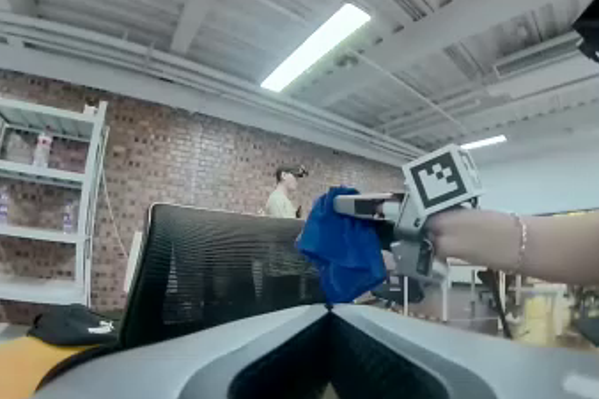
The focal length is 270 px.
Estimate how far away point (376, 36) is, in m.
2.44
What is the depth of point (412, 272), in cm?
31.5
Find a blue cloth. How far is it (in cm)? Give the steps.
Position in the image: (337, 243)
Endpoints: (317, 199), (363, 291)
Span in pixels = sqrt((363 - 317)^2 + (291 - 199)^2) = 103 px
True span ≈ 14.7 cm
Depth = focal length * true span / span in pixels = 270 * 14.7 / 103 = 38.5 cm
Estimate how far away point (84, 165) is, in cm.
199.8
